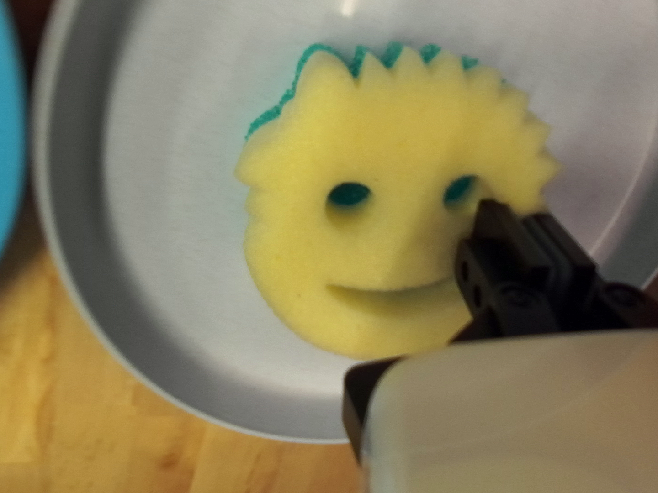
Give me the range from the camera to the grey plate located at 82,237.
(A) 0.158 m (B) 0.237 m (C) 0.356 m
A
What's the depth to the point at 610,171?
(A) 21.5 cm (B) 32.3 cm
A
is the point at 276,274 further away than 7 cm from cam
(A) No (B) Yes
B
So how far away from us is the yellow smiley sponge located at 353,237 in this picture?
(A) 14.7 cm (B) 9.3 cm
A
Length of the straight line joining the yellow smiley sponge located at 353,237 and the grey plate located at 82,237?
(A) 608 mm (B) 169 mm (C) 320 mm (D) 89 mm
D
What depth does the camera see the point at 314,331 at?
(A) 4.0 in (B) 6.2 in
B
